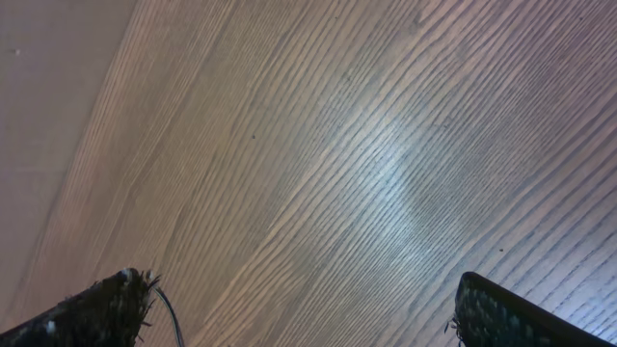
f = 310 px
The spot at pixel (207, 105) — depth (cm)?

Approx. 40.9 cm.

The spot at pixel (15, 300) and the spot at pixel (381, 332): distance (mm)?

Approx. 751 mm.

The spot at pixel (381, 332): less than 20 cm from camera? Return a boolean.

False

